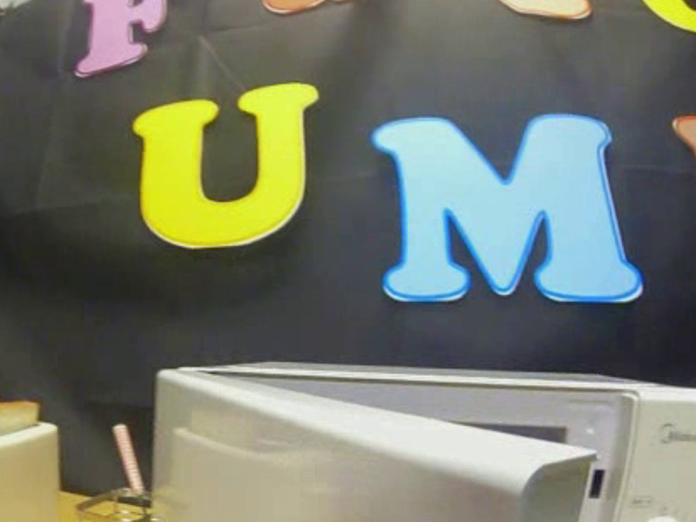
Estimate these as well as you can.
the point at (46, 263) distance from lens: 0.83 metres
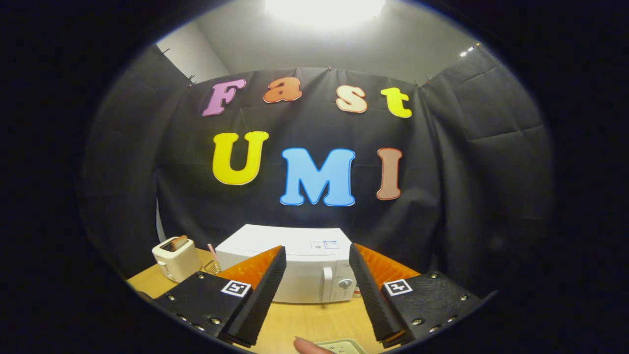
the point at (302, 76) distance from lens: 0.78 metres
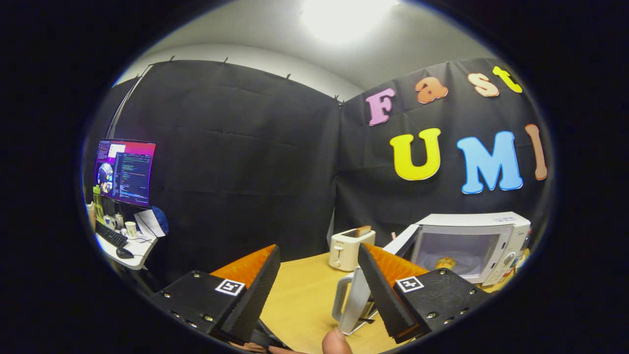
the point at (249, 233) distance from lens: 0.81 metres
